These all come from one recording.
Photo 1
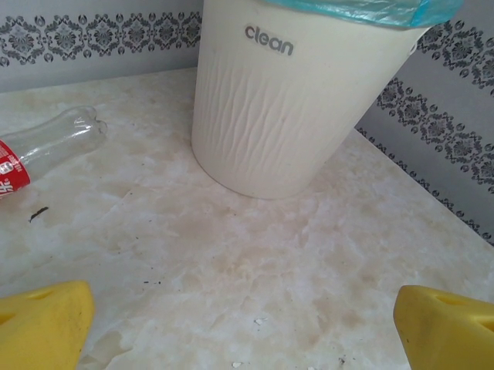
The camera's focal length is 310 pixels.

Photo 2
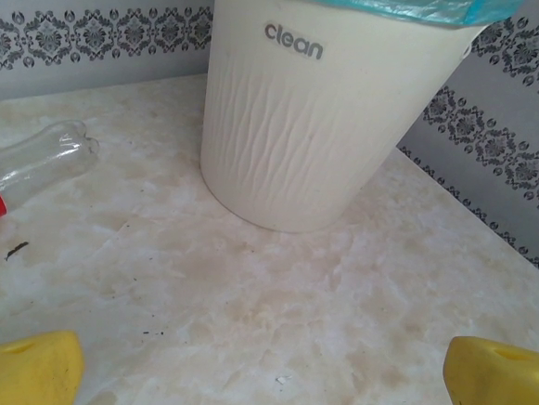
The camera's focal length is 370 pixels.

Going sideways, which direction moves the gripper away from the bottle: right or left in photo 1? right
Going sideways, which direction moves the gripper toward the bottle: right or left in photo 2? left
